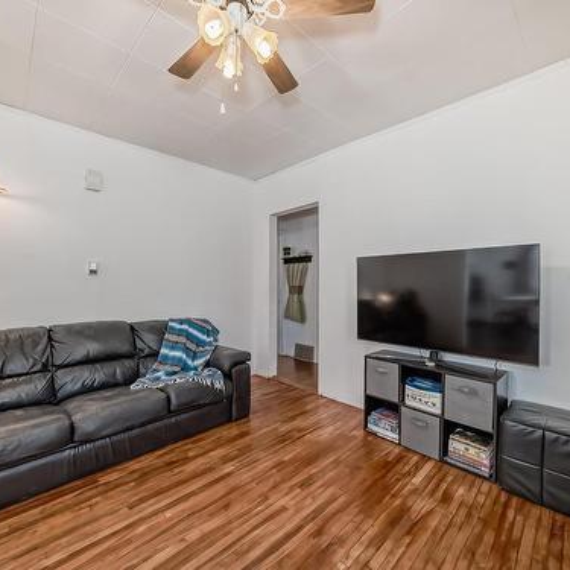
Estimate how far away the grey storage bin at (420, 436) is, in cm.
237.0
